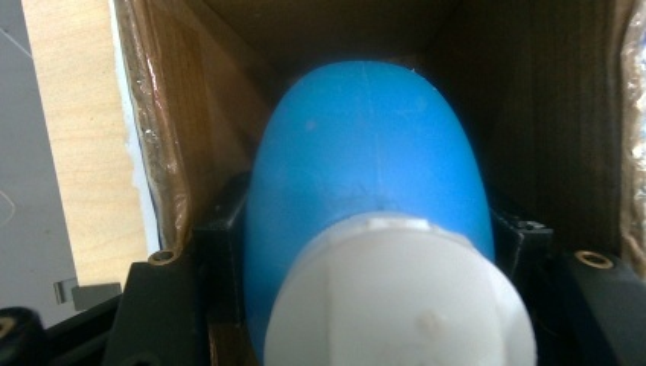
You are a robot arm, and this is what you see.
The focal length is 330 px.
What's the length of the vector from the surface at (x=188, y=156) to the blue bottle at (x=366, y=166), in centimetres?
4.5 cm
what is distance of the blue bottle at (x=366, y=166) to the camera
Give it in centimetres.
7.5 cm
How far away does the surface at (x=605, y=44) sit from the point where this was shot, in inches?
2.6 in
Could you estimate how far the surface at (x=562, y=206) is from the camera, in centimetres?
7.4 cm
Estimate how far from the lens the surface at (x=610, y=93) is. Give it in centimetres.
6.7 cm
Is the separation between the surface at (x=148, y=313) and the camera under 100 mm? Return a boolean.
True
